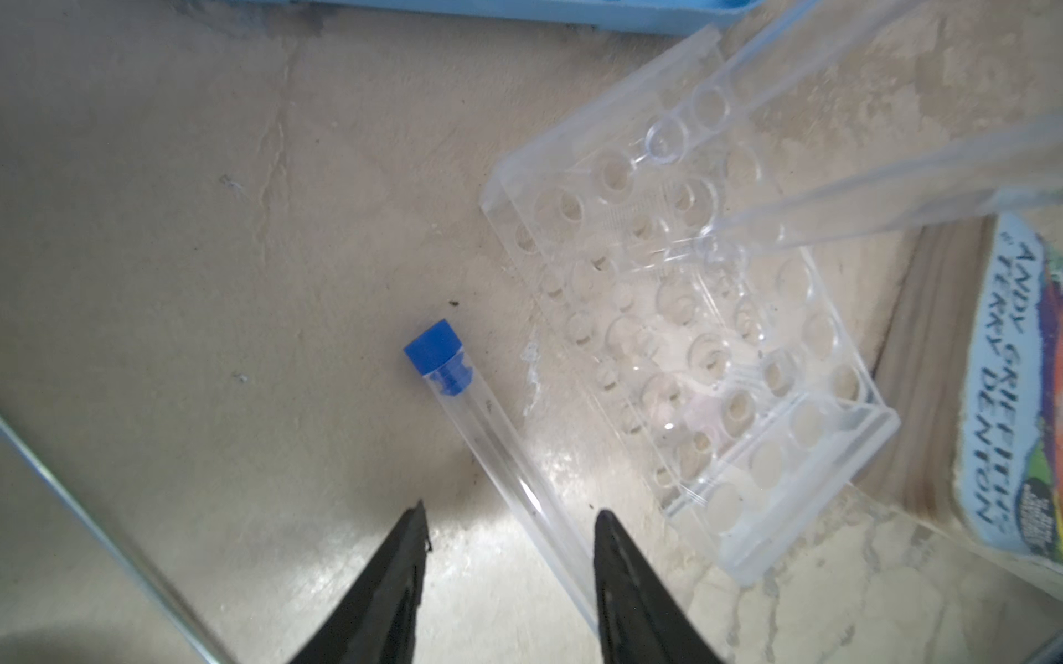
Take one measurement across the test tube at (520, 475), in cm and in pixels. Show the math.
Actual size ≈ 1.5 cm
Edge pixels: (498, 490), (534, 466)
Apparent size = sqrt((534 - 498)^2 + (490 - 466)^2) = 43 px
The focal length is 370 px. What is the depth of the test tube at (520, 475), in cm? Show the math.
Depth = focal length * actual size / apparent size = 370 * 1.5 / 43 = 12.9 cm
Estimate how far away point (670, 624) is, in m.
0.061
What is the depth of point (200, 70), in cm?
10.7
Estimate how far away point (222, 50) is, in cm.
10.8
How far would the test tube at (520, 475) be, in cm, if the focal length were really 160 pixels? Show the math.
Depth = focal length * actual size / apparent size = 160 * 1.5 / 43 = 5.6 cm
